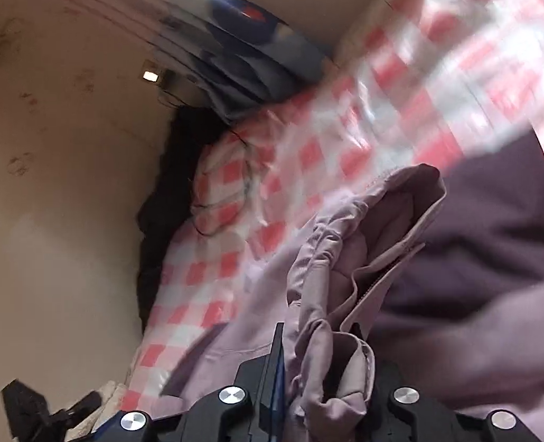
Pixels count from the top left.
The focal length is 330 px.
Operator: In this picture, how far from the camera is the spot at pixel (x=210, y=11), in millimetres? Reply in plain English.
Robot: From where the picture was taken, the spot at pixel (x=210, y=11) is about 677 millimetres away.
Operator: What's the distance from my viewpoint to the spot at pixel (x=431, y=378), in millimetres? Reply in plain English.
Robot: The range from the camera to the spot at pixel (x=431, y=378) is 108 millimetres.
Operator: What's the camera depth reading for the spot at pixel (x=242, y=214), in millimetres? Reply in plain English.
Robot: The distance from the camera to the spot at pixel (x=242, y=214) is 703 millimetres.
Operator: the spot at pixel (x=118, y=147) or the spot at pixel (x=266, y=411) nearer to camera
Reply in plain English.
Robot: For the spot at pixel (x=118, y=147) versus the spot at pixel (x=266, y=411), closer to the camera is the spot at pixel (x=266, y=411).
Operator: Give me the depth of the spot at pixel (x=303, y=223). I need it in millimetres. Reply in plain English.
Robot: Relative to the camera, the spot at pixel (x=303, y=223) sits at a depth of 502 millimetres.
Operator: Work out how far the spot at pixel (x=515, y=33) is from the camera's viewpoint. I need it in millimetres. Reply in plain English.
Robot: The depth of the spot at pixel (x=515, y=33) is 225 millimetres.
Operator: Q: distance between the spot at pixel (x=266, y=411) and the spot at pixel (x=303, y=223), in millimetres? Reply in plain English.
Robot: The distance of the spot at pixel (x=266, y=411) from the spot at pixel (x=303, y=223) is about 436 millimetres.
